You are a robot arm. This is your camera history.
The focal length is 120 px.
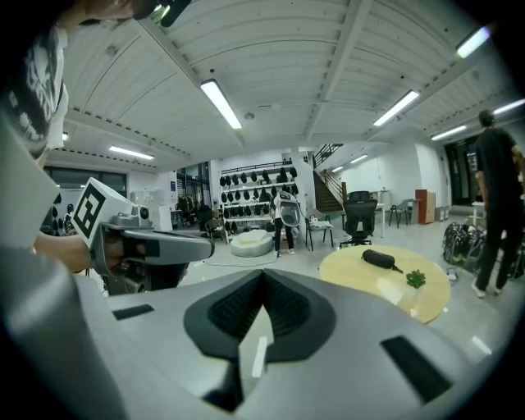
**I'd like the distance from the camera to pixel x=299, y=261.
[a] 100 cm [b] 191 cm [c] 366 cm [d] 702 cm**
b

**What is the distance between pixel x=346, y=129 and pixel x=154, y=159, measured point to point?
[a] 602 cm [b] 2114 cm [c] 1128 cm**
a

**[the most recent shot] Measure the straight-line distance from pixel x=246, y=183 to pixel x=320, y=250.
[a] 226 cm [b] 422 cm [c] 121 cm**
a

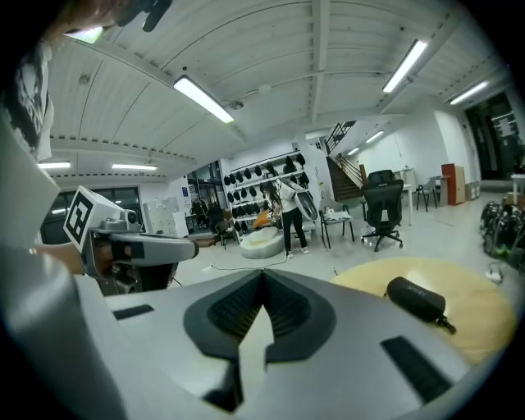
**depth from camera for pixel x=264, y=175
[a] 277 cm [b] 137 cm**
a

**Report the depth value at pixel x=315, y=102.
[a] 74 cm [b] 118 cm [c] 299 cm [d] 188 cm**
d

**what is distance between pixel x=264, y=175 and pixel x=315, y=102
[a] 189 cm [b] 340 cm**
a

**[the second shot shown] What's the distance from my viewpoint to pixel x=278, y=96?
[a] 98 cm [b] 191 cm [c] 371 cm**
b

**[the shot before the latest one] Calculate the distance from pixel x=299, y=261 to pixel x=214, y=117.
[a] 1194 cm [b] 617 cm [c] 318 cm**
c

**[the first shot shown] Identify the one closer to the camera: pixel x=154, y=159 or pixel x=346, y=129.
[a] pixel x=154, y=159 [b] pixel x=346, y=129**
b

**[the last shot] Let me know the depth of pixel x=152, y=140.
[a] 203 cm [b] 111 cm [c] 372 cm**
a

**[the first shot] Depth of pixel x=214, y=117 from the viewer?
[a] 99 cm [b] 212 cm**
b

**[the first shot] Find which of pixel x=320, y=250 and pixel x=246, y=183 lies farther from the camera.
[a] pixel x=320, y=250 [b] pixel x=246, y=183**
b

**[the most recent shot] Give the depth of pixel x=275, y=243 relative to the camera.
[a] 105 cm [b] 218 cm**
b

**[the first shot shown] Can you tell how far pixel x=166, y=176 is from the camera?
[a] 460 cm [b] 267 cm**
a

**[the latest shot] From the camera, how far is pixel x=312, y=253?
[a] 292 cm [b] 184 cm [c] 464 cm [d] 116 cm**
b

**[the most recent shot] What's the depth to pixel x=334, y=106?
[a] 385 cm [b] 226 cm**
b

